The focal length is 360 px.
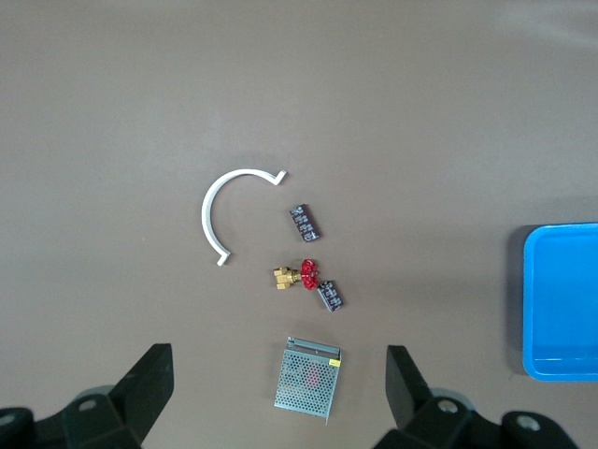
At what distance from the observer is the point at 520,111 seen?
1.933 feet

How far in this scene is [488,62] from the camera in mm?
585

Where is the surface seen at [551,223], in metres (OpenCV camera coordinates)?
(0.420, -0.009, 0.604)

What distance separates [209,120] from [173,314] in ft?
1.188

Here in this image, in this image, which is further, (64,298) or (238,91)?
(64,298)

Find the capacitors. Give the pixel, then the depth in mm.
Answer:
[306,222], 609 mm

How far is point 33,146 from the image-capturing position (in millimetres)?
661

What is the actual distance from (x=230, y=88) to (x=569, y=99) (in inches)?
22.02

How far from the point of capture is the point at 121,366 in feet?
2.281

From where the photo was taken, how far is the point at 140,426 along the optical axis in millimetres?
124

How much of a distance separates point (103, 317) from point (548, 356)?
0.814m

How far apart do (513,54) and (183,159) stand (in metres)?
0.578

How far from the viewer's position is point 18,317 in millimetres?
701

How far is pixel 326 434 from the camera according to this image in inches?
26.64

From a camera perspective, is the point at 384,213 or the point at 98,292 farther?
the point at 98,292

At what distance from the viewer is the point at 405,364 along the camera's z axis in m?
0.131

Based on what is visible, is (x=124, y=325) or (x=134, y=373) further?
(x=124, y=325)

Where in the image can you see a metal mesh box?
[308,378]

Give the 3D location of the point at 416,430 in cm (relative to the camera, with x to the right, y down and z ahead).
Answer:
(2.9, 5.1, 9.1)
